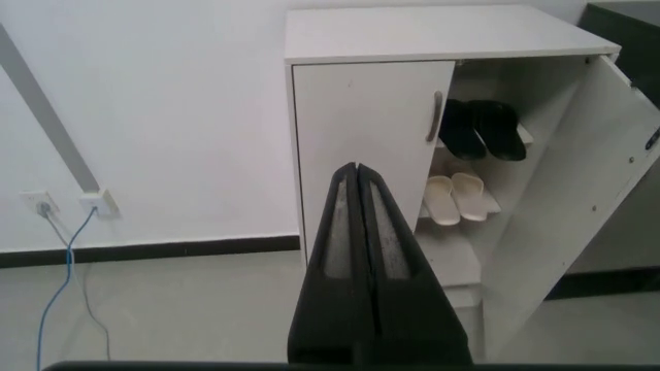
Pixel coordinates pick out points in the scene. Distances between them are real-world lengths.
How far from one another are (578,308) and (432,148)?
3.235ft

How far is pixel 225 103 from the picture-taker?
0.949 metres

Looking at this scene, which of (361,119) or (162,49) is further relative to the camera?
(162,49)

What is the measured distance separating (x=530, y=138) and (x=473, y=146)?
16.7 centimetres

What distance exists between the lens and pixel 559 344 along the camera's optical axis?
1125 millimetres

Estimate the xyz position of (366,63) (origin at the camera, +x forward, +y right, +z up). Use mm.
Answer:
(576, 63, 215)

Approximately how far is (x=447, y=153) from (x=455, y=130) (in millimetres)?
265

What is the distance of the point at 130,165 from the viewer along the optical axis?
1.059 m

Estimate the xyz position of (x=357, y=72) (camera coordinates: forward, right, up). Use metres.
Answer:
(0.585, 0.048, 0.202)

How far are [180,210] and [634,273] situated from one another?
64.64 inches

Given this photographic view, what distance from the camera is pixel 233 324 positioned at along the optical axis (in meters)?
1.165

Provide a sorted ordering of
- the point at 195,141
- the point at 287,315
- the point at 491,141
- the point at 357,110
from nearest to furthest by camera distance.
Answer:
the point at 357,110 → the point at 491,141 → the point at 195,141 → the point at 287,315

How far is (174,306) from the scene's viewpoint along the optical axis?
121.2 centimetres

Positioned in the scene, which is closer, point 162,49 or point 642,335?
point 162,49

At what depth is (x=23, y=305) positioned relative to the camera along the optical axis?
3.982ft

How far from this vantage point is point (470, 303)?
3.911ft

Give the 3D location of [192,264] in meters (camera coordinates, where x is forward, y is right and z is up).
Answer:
(1.328, -0.537, -0.292)

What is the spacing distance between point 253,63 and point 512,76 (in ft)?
2.253

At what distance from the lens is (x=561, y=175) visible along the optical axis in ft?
2.455

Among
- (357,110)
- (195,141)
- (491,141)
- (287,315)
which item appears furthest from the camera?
(287,315)

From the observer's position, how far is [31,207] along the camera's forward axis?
1.135 meters

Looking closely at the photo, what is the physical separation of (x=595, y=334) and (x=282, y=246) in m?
1.148

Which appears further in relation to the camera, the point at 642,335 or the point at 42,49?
the point at 642,335
